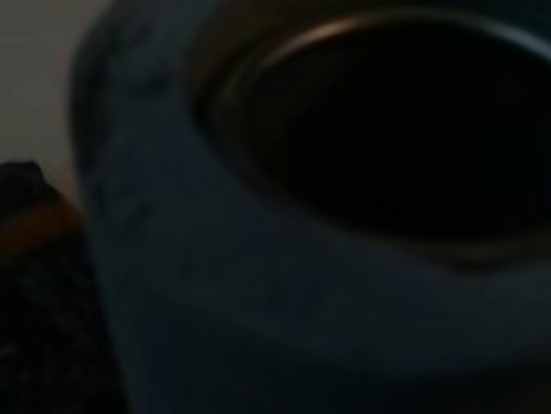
### Estimate the camera's range to the spot at <271, 409>. (in mm)
The spot at <271, 409> sits about 41 mm away.

### Compute the depth of the spot at <10, 158> in camera coordinates. (in mm)
779 mm or so.

### Work out how far the spot at <2, 200> is from the camera's viewpoint. (in mm)
753 mm or so.

### Distance from camera: which is greater, the spot at <32, 361> or the spot at <412, 305>?
The spot at <32, 361> is the more distant one.

### Could you estimate how far the spot at <70, 387> is from the camera (mm)?
The camera is 728 mm from the spot at <70, 387>.

